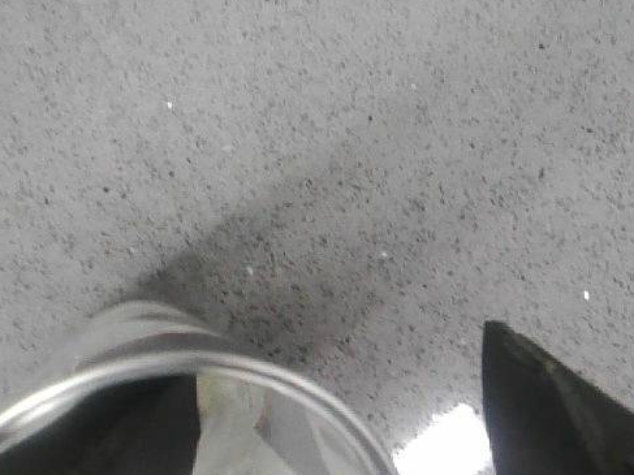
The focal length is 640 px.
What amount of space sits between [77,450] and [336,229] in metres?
0.233

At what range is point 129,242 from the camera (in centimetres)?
30.5

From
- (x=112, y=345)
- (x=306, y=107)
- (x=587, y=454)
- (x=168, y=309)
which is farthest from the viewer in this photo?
(x=306, y=107)

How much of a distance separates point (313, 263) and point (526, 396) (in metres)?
0.208

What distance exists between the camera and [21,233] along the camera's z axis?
30.5 centimetres

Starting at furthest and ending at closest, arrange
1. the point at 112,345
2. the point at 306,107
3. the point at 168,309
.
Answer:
1. the point at 306,107
2. the point at 168,309
3. the point at 112,345

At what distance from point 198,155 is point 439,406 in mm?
165

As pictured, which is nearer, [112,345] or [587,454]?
[587,454]

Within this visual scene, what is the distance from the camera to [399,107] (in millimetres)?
320

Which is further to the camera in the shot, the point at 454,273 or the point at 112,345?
the point at 454,273

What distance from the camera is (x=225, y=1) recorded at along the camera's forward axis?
0.331 m

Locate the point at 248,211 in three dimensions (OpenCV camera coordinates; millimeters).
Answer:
(-33, -13, 309)

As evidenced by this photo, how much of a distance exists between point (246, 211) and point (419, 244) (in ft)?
0.279

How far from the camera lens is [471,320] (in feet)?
0.981

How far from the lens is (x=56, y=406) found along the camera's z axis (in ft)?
0.320

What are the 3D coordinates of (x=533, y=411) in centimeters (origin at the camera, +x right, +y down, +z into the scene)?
(3.3, 2.7, 9.7)

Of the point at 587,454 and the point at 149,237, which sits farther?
the point at 149,237

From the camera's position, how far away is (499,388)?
112 mm

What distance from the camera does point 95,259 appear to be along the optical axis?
303 millimetres

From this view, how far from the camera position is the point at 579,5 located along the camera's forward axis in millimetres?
332

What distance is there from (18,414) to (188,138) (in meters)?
0.228

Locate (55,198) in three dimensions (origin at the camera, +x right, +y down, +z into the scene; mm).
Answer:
(-124, -19, 309)

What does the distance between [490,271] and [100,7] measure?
236mm
